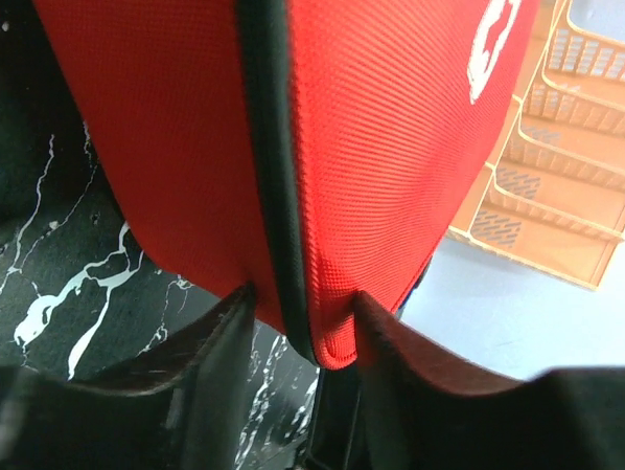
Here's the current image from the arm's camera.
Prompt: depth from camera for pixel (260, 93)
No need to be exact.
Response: roughly 8 cm

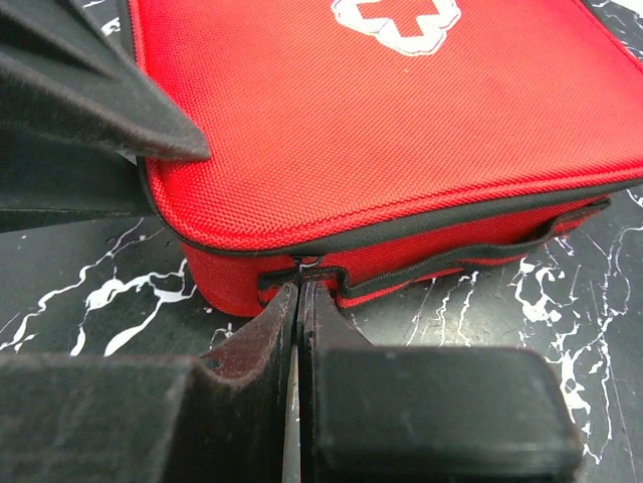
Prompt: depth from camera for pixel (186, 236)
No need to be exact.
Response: roughly 13 cm

